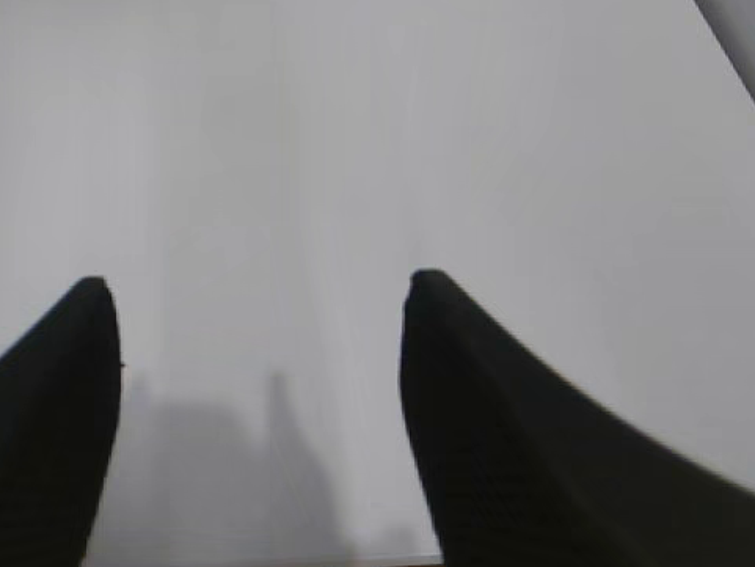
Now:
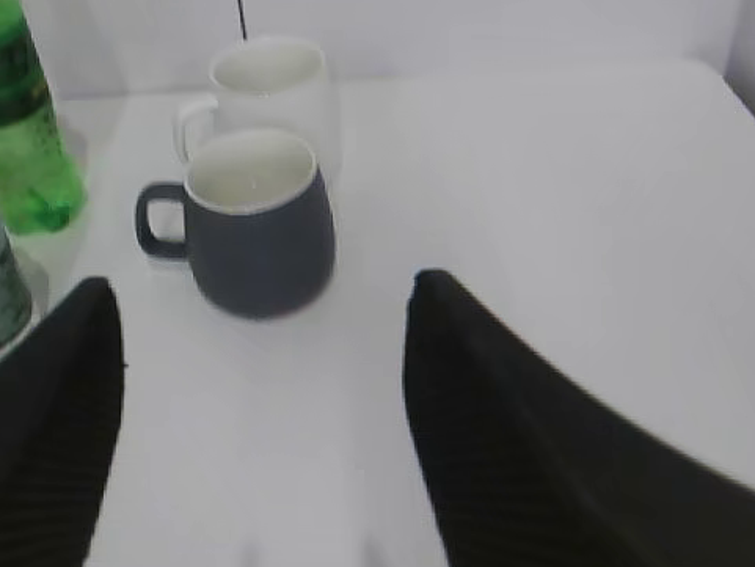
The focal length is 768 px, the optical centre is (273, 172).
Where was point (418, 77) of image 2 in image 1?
out of view
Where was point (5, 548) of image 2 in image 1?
on the gripper
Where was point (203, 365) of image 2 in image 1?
out of view
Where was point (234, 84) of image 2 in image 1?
out of view
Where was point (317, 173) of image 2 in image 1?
out of view
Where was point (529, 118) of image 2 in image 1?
out of view
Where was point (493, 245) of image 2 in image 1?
out of view
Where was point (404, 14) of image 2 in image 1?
out of view
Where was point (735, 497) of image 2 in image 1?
on the gripper
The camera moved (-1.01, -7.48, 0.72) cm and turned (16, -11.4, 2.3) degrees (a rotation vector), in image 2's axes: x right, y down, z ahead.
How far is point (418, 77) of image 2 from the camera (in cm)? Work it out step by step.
In image 1: out of view, so can't triangulate
Estimated depth ≈ 63.6 cm
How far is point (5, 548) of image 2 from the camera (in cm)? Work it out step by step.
In image 1: it moves with the camera, so can't triangulate
Estimated depth ≈ 7.2 cm
